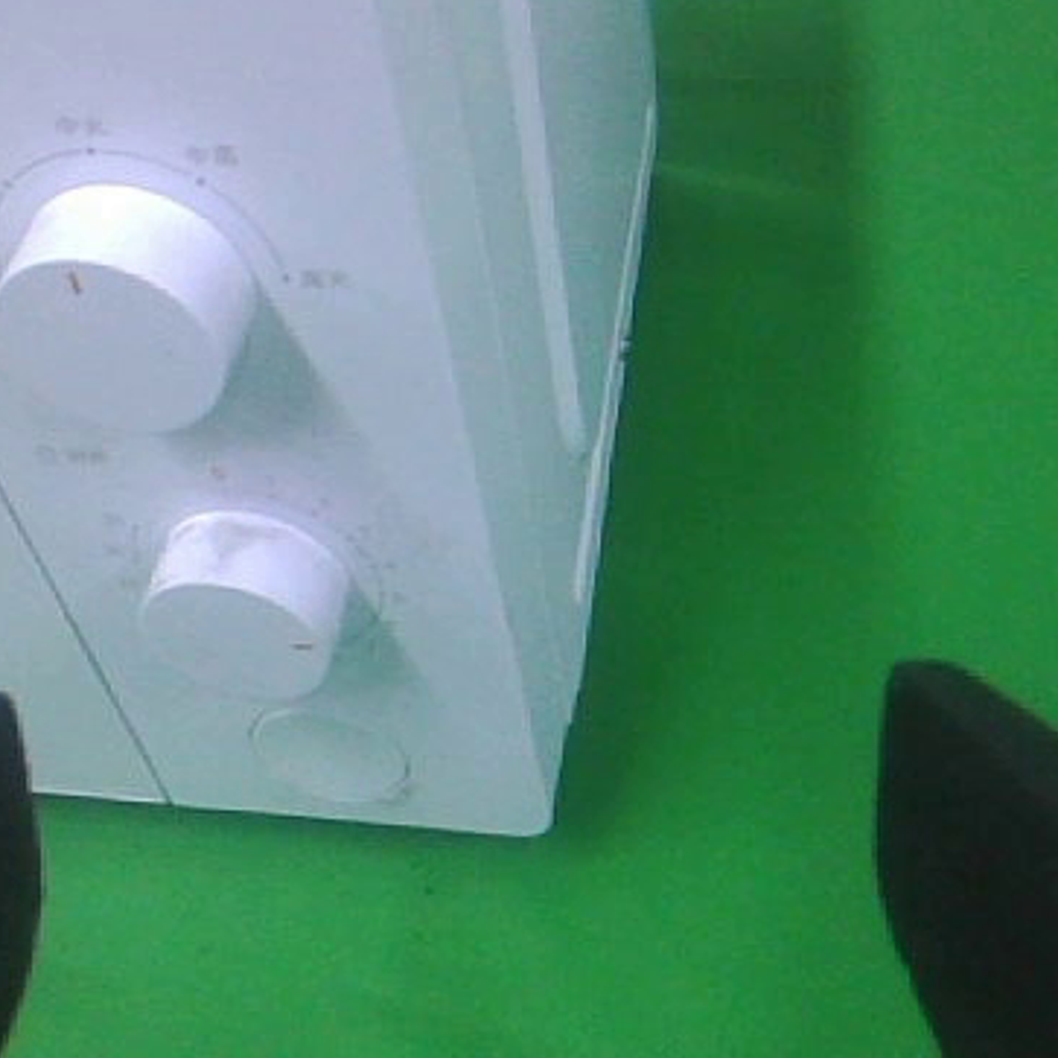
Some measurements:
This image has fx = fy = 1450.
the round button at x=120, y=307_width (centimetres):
3
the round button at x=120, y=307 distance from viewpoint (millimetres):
207
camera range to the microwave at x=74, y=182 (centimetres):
21
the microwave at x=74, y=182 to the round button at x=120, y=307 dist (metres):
0.02
